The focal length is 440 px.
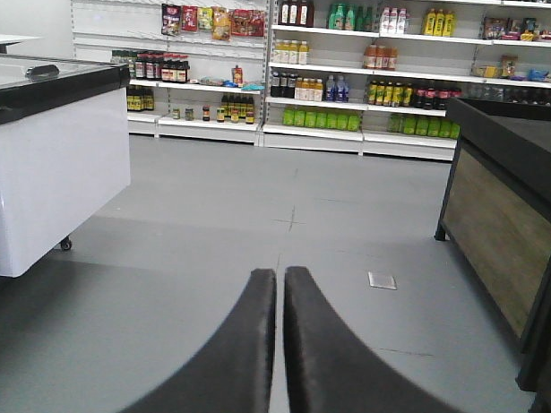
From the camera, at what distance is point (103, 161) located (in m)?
1.672

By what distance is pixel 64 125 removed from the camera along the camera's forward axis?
4.522 feet

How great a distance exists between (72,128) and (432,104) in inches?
125.33

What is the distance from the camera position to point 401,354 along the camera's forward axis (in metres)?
1.551

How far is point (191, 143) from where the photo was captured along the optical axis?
3853 millimetres

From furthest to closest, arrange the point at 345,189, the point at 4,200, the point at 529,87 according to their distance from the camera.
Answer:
the point at 529,87 → the point at 345,189 → the point at 4,200

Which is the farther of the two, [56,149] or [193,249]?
[193,249]

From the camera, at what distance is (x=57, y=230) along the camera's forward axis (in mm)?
1420

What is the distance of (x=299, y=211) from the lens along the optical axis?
2.632m

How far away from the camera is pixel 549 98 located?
3786 millimetres

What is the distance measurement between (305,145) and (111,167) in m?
2.359

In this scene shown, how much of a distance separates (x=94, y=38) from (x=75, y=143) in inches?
122.50

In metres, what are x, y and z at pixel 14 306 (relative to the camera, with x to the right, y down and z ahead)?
(-0.944, 0.363, 1.644)

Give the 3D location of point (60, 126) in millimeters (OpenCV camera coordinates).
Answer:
(-653, -243, 1356)

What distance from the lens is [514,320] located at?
1515 millimetres

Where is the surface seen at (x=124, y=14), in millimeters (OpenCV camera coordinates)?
(-1354, -1729, 3975)

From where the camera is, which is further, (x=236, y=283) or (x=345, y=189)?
(x=345, y=189)

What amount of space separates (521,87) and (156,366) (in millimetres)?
3756

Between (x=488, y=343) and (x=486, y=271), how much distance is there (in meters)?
0.281

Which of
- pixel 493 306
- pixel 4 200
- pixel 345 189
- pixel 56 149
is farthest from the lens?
pixel 345 189

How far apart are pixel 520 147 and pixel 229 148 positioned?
8.823ft

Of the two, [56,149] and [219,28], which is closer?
[56,149]

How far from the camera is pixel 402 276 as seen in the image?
2.029 meters
